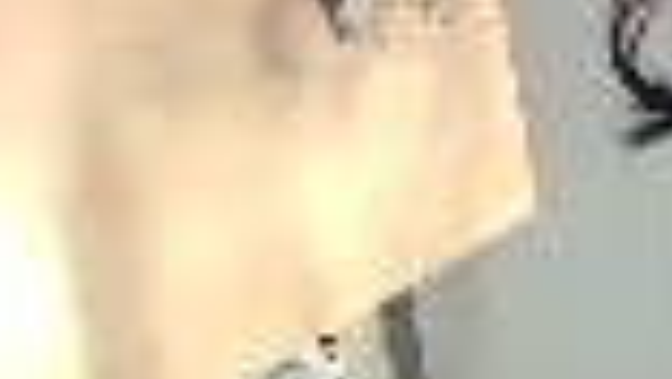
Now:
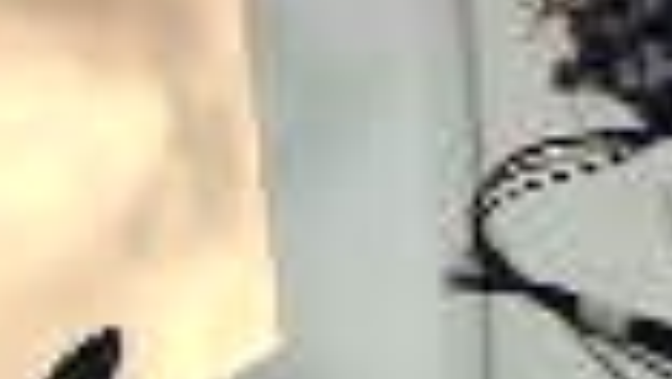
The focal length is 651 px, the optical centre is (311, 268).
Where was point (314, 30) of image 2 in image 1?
out of view
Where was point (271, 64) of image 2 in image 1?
out of view
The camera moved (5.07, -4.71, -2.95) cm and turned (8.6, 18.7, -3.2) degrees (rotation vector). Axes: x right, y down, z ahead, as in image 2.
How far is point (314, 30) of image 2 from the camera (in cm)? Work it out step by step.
Same point in image 1: out of view, so can't triangulate
Depth by eye ≈ 118.6 cm
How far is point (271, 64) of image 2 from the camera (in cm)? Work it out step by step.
Same point in image 1: out of view, so can't triangulate
Depth by eye ≈ 124.2 cm
